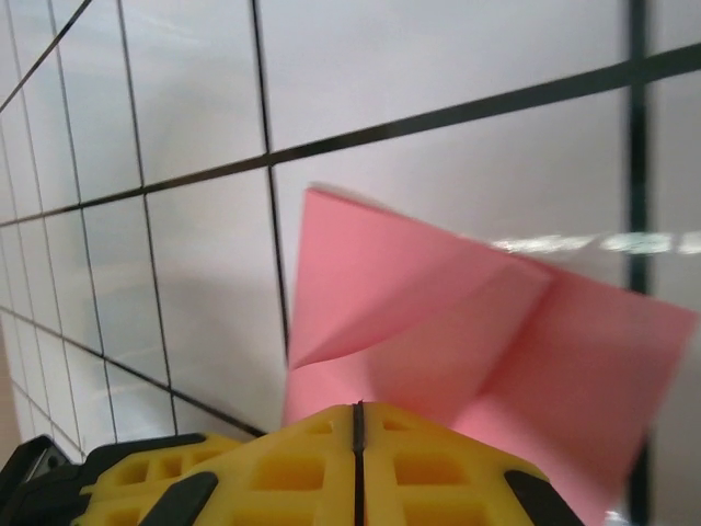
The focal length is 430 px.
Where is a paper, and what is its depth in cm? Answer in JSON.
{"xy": [546, 362], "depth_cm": 8.8}
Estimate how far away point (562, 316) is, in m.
0.08
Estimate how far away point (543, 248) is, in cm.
8.5
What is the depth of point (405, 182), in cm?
10.4
